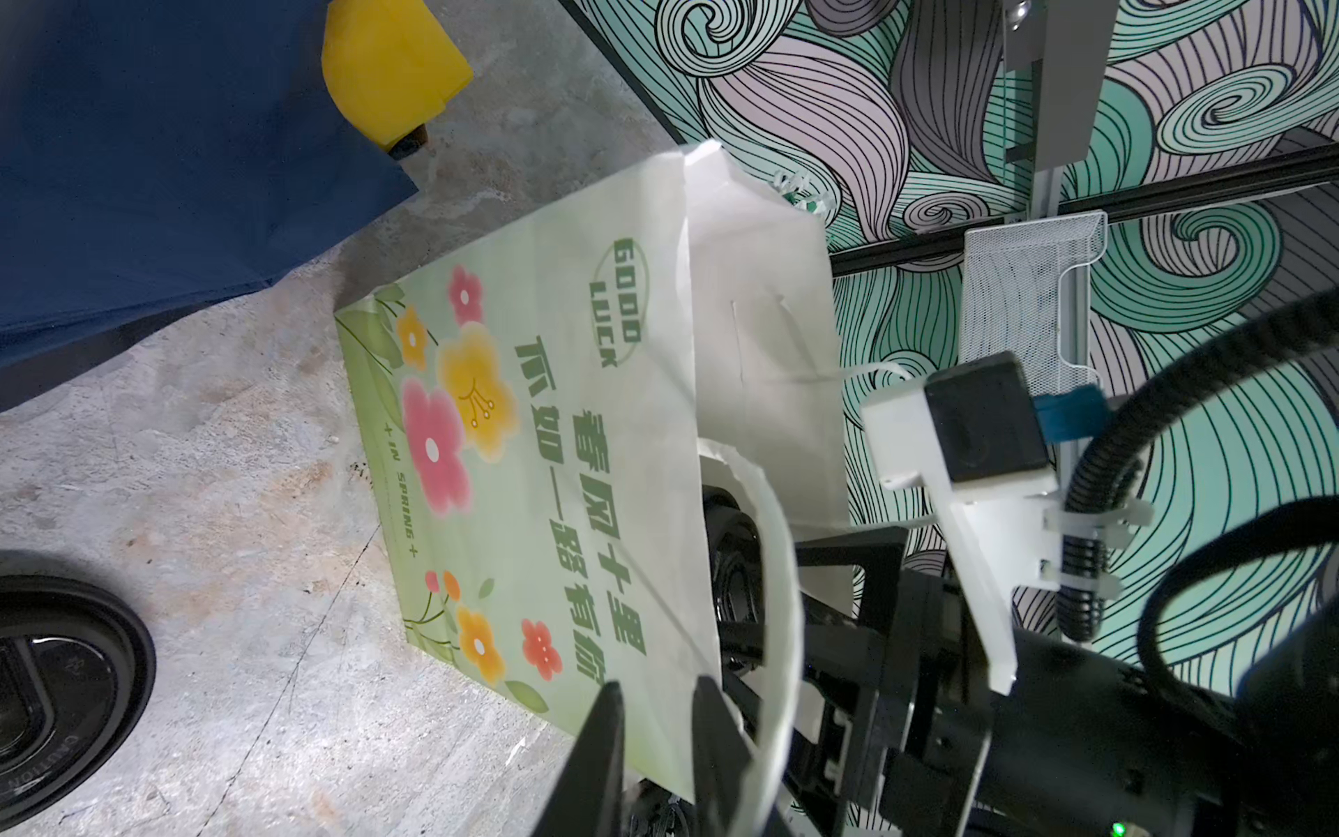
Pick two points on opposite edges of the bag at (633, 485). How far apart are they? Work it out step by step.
True size ≈ 28.1 cm
Edges: (386, 540), (841, 439)
Apparent size = √((841 − 386)² + (540 − 439)²) = 466 px
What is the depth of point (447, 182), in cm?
34.7
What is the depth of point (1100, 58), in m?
0.321
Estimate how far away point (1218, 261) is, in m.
0.605
